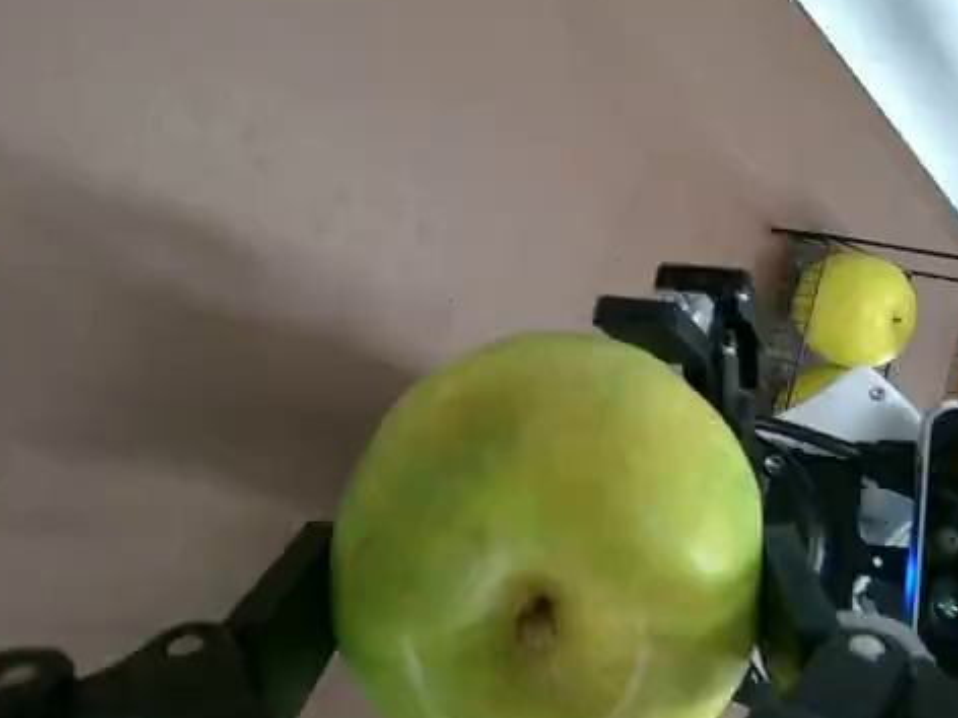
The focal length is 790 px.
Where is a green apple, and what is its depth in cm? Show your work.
Position in the image: (544, 560)
Edges: (333, 549), (760, 549)
Size in pixels = 760 - 333 = 427 px
True size ≈ 6.9 cm
Distance from the camera = focal length * true size / size in pixels = 790 * 6.9 / 427 = 12.8 cm
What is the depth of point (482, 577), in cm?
11.6
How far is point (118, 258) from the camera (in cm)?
38.7
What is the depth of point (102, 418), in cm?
39.3
